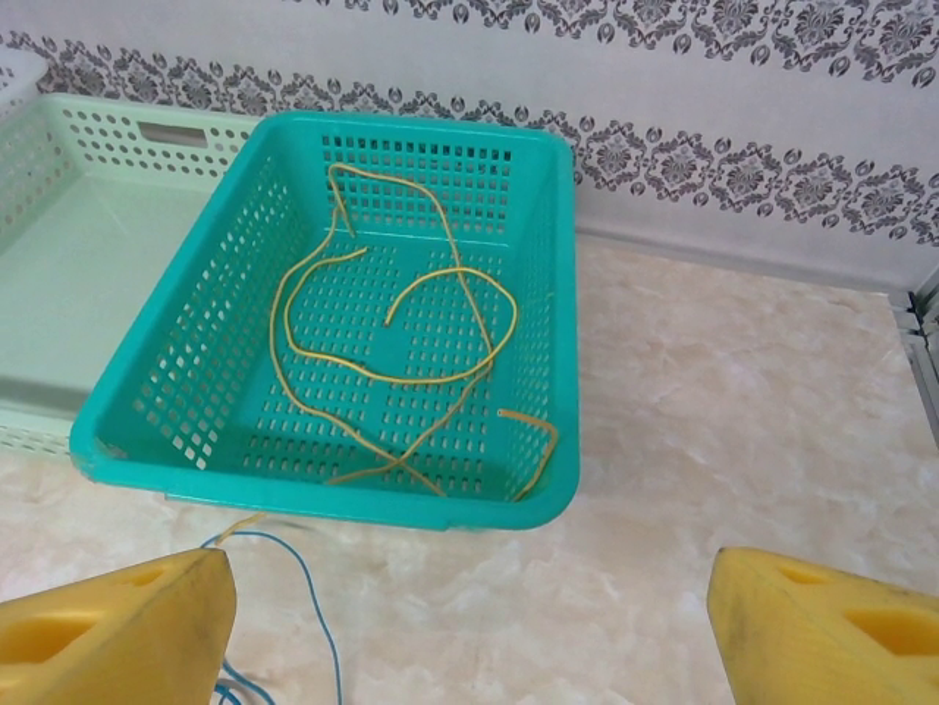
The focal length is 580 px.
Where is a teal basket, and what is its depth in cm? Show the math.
Pixel: (187, 417)
Edge pixels: (149, 298), (575, 337)
Size in the image = √((575 − 149)² + (337 − 298)²) = 428 px
Actual size ≈ 26.0 cm
Depth = focal length × actual size ÷ size in the image = 580 × 26.0 ÷ 428 = 35.2 cm
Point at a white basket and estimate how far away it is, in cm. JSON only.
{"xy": [31, 65], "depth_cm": 52.9}
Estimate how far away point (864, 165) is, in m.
0.48
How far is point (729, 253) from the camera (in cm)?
57.3
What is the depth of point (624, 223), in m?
0.58
